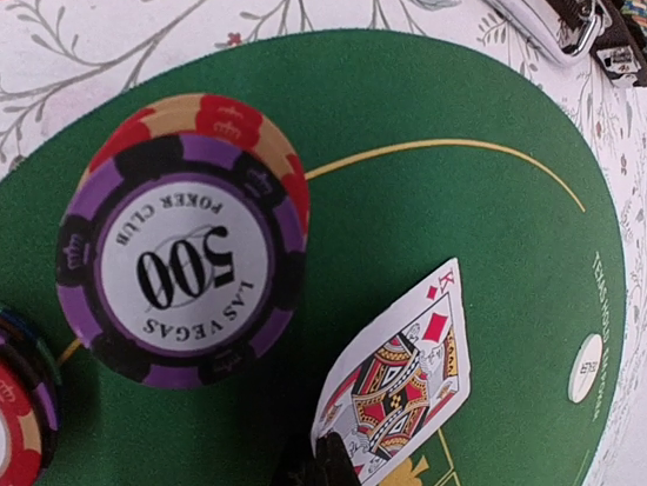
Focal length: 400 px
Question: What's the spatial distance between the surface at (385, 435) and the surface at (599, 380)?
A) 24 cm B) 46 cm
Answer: A) 24 cm

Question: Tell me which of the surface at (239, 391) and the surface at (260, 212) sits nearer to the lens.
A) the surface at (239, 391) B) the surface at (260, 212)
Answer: B) the surface at (260, 212)

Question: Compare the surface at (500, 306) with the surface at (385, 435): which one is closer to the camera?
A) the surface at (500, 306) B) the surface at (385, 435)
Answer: B) the surface at (385, 435)

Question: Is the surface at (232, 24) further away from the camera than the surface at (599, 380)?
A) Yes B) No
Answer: B) No

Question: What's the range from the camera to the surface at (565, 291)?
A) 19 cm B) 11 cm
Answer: A) 19 cm

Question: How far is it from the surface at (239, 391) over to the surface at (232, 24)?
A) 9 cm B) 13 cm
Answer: A) 9 cm

